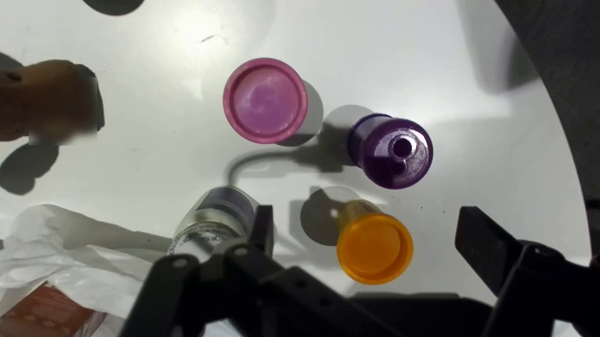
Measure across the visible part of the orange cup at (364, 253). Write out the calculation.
Physical span ≈ 5.1 cm
Opposite edges: (350, 278), (388, 215)
Span in the image = √((388 - 350)² + (278 - 215)²) = 74 px
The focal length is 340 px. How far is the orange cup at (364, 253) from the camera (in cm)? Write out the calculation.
Distance from the camera = focal length · physical span / span in the image = 340 · 5.1 / 74 = 23.4 cm
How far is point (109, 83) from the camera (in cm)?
25.2
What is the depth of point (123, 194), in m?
0.27
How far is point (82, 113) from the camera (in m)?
0.24
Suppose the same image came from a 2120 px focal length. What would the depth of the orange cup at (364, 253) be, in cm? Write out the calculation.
Distance from the camera = focal length · physical span / span in the image = 2120 · 5.1 / 74 = 146.1 cm
